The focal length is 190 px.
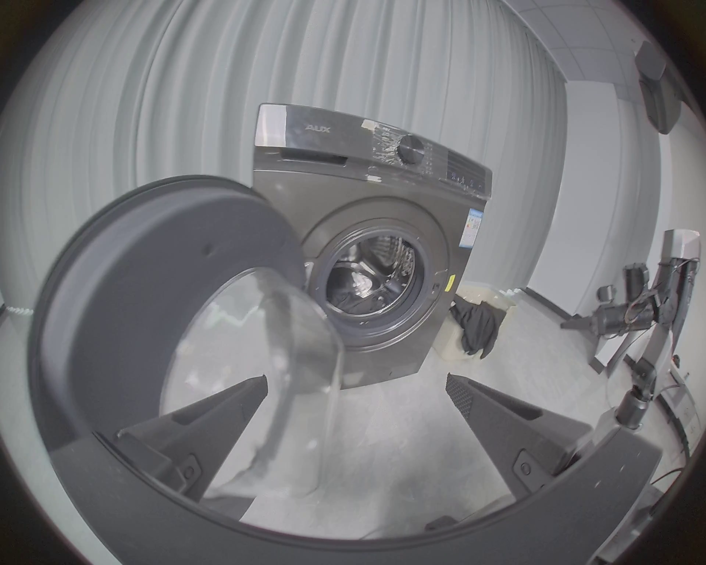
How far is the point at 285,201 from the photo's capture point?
33.7 cm

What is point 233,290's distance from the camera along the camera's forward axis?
0.503ft

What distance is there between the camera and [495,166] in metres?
1.005

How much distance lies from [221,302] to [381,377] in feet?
2.364

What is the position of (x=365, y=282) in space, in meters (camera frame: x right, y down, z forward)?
(0.058, 0.005, 0.839)

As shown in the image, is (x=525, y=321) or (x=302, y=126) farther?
(x=525, y=321)

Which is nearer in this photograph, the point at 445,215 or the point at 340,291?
the point at 445,215

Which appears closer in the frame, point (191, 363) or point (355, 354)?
point (191, 363)

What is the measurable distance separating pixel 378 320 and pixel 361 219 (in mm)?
337

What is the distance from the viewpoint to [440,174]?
0.380m

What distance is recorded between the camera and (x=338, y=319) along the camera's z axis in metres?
0.539

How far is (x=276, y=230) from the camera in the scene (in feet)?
0.708

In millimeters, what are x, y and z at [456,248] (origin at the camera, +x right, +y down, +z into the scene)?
(305, -95, 510)

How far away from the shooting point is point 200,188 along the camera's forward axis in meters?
0.105

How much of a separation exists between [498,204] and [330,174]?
5.022ft

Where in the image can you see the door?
[146, 257]

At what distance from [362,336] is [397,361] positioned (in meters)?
0.230

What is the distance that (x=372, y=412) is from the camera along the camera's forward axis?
628 mm
